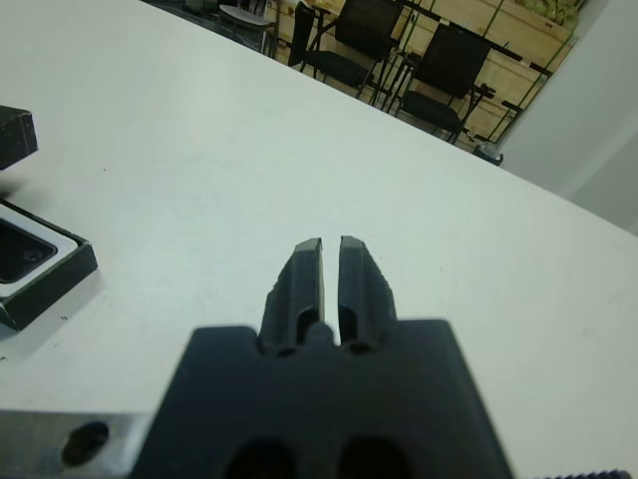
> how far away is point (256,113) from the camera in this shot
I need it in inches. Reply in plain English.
The distance between the lens and point (256,113) is 15.1 inches.
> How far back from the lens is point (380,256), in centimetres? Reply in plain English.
The distance between the lens and point (380,256) is 27.4 centimetres.
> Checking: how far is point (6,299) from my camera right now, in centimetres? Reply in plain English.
The camera sees point (6,299) at a depth of 12.6 centimetres.
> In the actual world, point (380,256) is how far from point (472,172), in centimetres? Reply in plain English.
Point (380,256) and point (472,172) sit about 35.1 centimetres from each other.
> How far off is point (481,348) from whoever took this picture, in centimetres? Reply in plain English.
The camera is separated from point (481,348) by 24.1 centimetres.
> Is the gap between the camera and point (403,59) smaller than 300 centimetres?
yes
